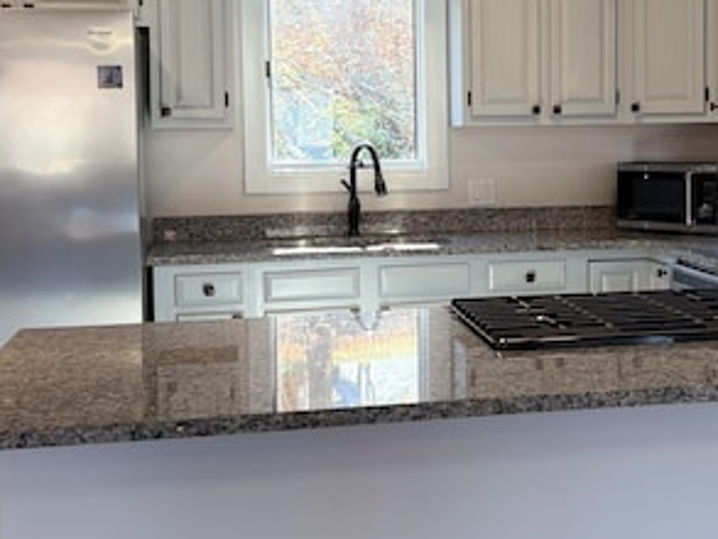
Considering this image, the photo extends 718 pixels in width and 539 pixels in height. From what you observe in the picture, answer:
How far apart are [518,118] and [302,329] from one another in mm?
2140

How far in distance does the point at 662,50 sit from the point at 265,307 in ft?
5.99

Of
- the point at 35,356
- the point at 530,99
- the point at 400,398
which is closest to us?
the point at 400,398

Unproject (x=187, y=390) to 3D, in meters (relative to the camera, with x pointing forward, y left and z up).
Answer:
(1.89, 0.29, -0.20)

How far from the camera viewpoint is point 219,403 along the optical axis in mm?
1802

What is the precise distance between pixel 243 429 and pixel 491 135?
305cm

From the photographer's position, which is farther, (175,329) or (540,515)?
(175,329)

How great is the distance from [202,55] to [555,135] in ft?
5.02

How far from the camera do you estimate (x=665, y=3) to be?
4047mm

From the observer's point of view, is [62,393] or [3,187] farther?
[3,187]

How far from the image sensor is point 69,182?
3.61 m

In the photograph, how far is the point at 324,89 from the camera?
4533 mm

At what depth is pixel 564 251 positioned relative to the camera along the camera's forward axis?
4026mm

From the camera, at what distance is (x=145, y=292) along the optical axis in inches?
154

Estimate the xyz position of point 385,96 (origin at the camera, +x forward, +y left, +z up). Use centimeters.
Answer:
(457, -12, 74)

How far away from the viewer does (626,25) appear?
417cm

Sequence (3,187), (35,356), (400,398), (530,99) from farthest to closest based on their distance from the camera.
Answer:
(530,99), (3,187), (35,356), (400,398)

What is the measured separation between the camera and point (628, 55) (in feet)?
13.7

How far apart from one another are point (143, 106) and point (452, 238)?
1.29m

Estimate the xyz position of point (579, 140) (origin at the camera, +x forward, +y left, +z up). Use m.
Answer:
(4.60, -0.96, 0.56)

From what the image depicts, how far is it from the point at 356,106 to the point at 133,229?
1.28m

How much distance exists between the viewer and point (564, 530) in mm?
2036
